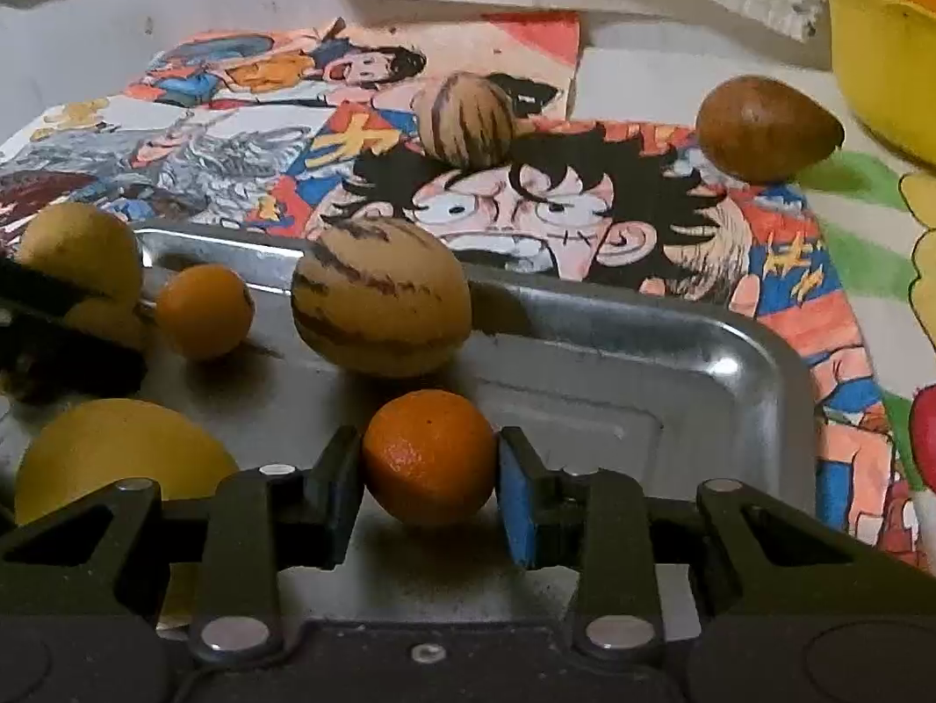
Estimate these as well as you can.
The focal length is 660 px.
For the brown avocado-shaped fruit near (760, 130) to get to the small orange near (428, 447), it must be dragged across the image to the left.
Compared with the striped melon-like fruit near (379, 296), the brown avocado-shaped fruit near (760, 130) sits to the right in the photo.
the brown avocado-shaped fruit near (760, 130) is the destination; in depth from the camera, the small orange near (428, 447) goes farther
